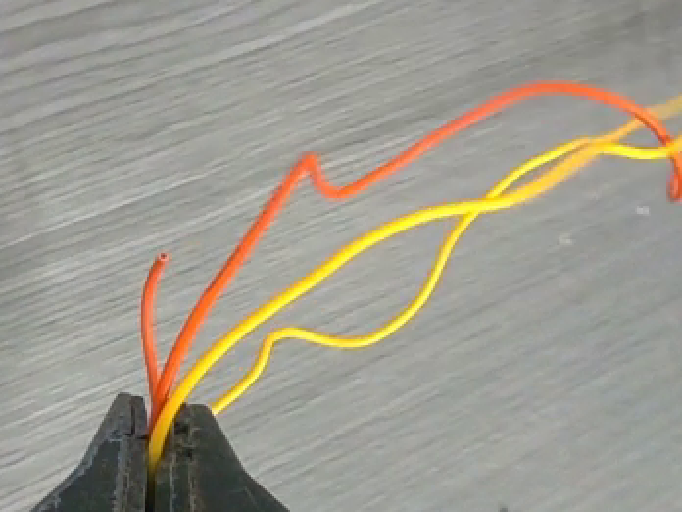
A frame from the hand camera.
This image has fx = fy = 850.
Along the optical axis, the point at (667,187) lies beyond the point at (314,379) by 6.4 centimetres.
Given the point at (524,271) and the point at (240,444), the farther one from the lens is the point at (524,271).
In the real scene, the point at (120,371) and the point at (314,379) are separated by 6.0 centimetres, point to point.
The camera's distance to the point at (357,144) comes out to 23.5 centimetres.
